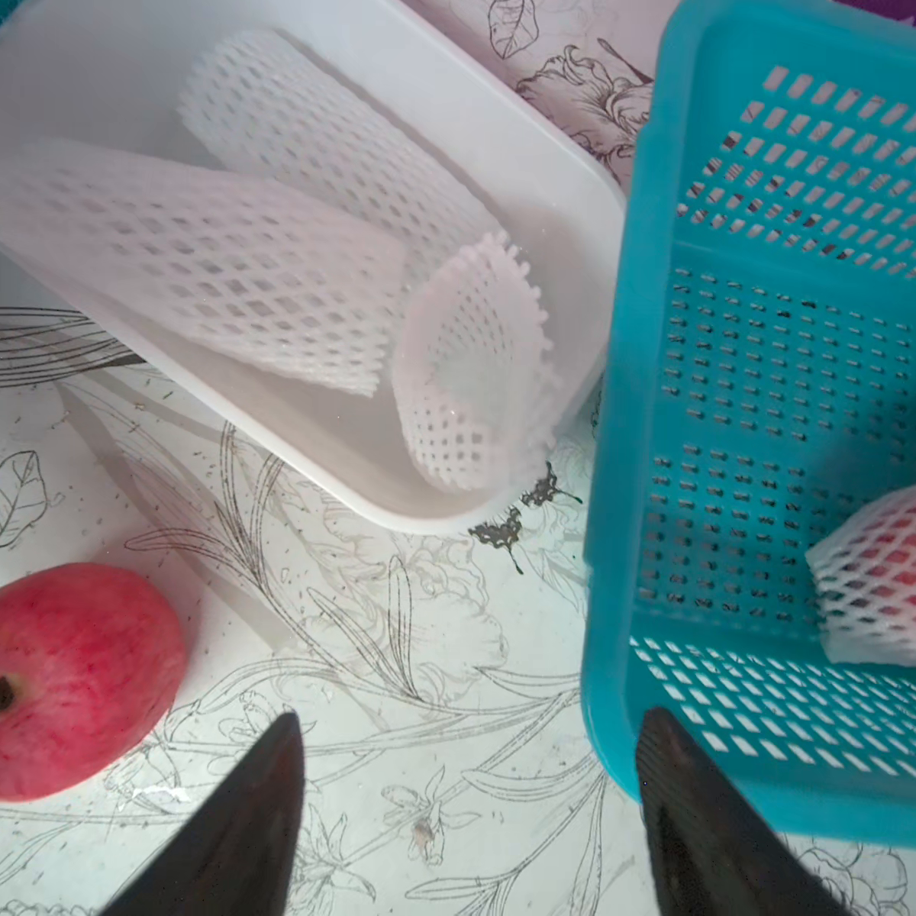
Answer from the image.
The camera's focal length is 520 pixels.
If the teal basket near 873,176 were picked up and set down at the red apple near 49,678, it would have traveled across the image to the left.
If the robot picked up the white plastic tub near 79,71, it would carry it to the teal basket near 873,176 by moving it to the right in the frame.
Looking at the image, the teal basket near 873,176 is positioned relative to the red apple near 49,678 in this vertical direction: up.
